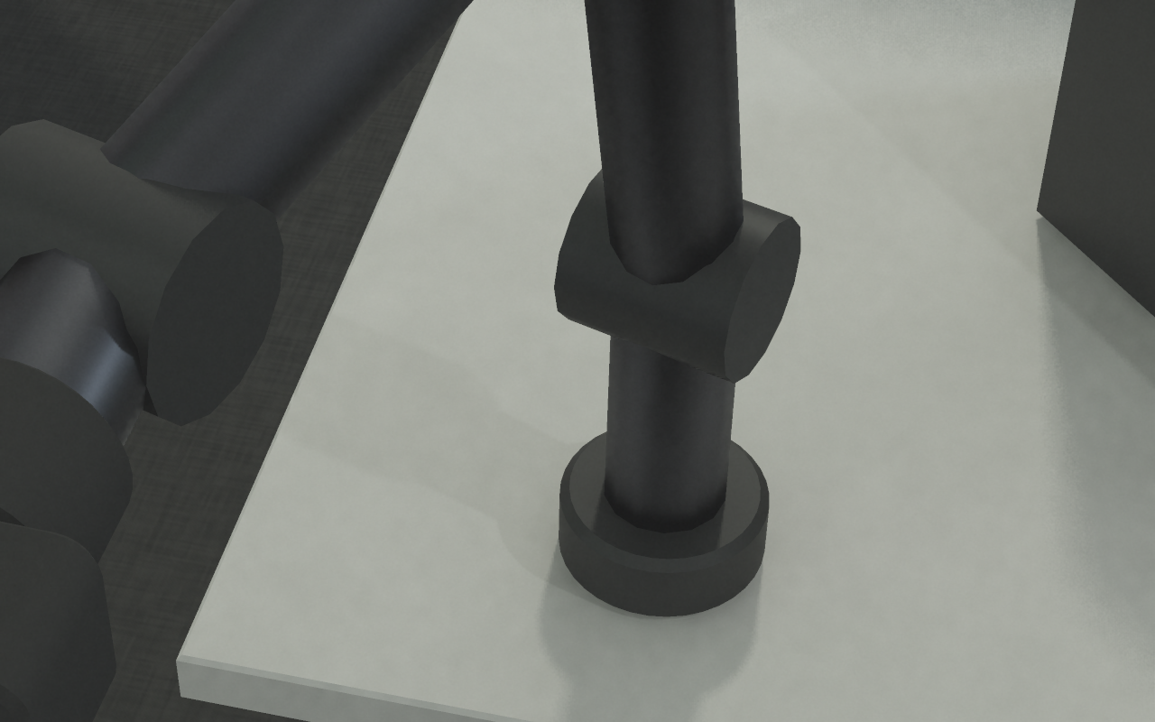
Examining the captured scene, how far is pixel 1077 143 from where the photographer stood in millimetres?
1210

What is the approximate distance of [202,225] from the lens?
69.8 centimetres

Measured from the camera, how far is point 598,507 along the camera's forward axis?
1065 mm

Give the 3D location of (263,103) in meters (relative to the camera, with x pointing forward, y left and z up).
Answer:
(0.717, 0.087, 0.072)

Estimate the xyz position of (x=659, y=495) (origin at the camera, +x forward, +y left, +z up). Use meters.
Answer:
(1.041, -0.033, -0.054)

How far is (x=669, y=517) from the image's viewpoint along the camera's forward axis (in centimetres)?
104.9

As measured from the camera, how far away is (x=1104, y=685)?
1047mm

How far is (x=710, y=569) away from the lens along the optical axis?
3.442 feet

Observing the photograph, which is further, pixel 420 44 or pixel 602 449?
pixel 602 449

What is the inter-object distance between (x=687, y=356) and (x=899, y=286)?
0.28m

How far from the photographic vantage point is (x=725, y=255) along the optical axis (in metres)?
0.95

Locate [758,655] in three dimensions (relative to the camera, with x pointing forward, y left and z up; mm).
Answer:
(1055, -74, -120)

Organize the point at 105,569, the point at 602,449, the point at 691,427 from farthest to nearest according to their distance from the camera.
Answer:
the point at 105,569 > the point at 602,449 > the point at 691,427

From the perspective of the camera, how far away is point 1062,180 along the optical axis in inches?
48.46

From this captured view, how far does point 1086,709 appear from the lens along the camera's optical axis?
1037 mm

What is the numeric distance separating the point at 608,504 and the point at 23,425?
1.476 ft

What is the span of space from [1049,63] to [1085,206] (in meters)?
0.15

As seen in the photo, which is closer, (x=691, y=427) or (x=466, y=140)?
(x=691, y=427)

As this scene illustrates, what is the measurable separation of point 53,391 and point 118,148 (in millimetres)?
93

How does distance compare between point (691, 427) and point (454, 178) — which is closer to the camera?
point (691, 427)

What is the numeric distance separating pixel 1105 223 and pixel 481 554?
0.35m

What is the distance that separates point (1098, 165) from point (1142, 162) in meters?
0.03

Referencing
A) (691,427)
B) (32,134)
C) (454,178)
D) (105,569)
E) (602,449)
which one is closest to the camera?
(32,134)
